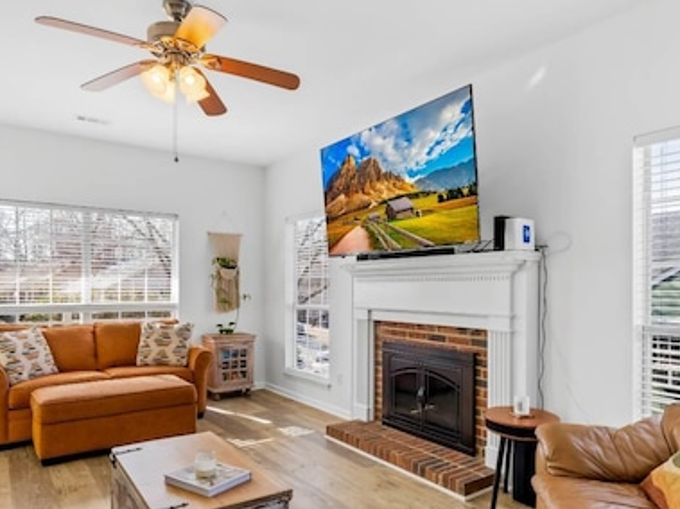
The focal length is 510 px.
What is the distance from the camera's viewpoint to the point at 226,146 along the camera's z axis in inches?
217

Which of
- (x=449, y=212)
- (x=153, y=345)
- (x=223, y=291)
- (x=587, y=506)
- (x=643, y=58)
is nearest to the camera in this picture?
(x=587, y=506)

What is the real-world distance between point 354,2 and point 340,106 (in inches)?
60.1

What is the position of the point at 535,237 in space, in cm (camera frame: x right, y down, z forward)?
(124, -10, 323)

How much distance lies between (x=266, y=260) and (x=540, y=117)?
151 inches

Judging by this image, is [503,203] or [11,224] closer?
[503,203]

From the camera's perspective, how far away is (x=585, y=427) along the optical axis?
2.27m

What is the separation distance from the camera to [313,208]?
539cm

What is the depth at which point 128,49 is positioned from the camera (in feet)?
11.0

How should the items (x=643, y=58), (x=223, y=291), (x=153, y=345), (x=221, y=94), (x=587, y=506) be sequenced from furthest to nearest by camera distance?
1. (x=223, y=291)
2. (x=153, y=345)
3. (x=221, y=94)
4. (x=643, y=58)
5. (x=587, y=506)

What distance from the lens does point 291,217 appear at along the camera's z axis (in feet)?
18.9

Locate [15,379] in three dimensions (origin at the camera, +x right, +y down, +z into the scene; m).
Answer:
(-2.59, 1.01, 4.09)

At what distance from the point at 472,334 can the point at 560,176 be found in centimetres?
119

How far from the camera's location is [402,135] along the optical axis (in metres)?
3.54

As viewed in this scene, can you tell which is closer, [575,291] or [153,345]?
[575,291]

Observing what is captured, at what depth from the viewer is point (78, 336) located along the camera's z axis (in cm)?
471

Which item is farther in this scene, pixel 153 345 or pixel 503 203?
pixel 153 345

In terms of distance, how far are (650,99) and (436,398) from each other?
2349mm

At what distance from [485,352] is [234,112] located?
2.85 m

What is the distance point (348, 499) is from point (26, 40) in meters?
3.39

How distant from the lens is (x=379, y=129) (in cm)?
373

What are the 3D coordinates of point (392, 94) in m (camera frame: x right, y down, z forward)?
(0.41, -1.23, 4.05)

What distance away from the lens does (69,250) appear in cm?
517
